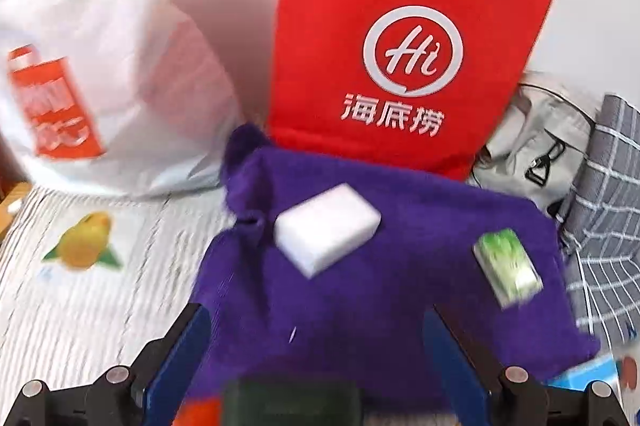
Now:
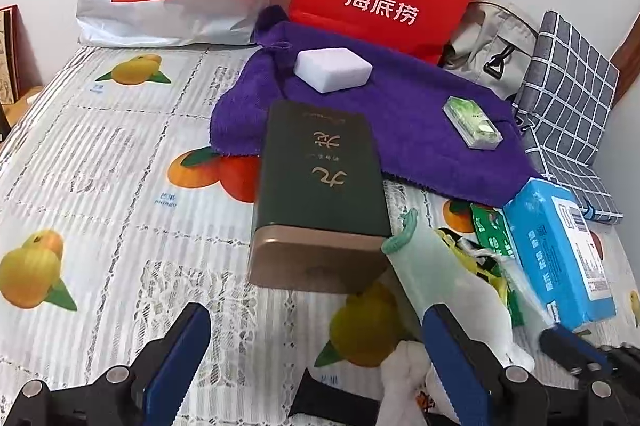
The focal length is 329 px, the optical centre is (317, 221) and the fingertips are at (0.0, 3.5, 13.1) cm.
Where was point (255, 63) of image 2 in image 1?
[215, 256]
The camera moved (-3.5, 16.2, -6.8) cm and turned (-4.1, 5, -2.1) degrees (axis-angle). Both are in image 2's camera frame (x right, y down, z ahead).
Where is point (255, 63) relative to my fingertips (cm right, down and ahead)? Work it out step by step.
Match in image 1: (215, 256)
Lens distortion: too large to triangulate
Depth ≈ 28.4 cm
Right of the camera ≈ -5.9 cm
Down from the camera ≈ -15.1 cm
From the fingertips = (right, down, depth) - fingertips = (-5.9, -15.1, 28.4) - (0.0, 3.5, 13.1) = (-5.9, -18.6, 15.3) cm
Would the fingertips close on that exact spot? no
